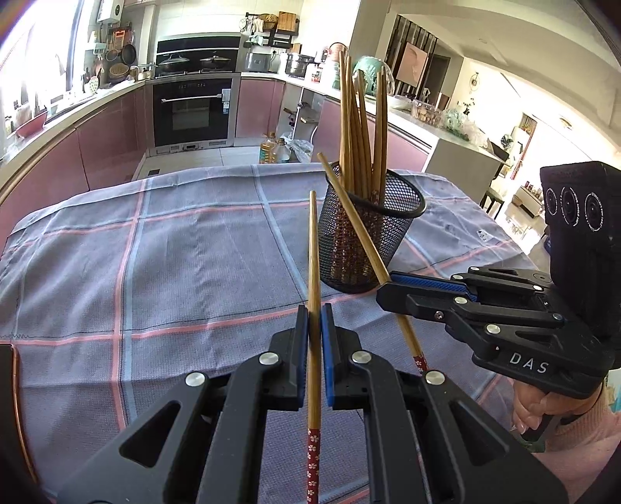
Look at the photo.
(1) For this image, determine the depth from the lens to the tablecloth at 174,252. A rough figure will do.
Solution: 21 cm from the camera.
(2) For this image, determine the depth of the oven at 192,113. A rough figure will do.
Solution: 175 cm from the camera.
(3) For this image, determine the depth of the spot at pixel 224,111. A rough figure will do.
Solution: 188 cm from the camera.
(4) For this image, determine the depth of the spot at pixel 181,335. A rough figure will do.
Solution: 16 cm from the camera.
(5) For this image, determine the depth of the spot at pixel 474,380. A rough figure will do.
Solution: 17 cm from the camera.
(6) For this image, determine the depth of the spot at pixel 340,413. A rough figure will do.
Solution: 14 cm from the camera.
